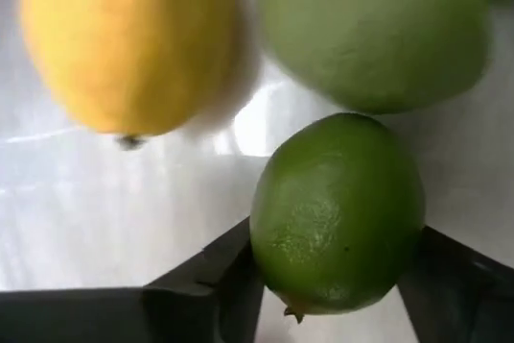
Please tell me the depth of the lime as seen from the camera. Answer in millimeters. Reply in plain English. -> Roughly 69 millimetres.
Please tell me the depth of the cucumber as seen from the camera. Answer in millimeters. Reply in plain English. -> Roughly 74 millimetres.
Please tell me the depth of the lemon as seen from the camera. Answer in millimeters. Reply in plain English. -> Roughly 73 millimetres.
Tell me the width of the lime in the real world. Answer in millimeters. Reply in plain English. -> About 45 millimetres.
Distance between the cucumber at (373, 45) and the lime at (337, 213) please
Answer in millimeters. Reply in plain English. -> My estimate is 41 millimetres.
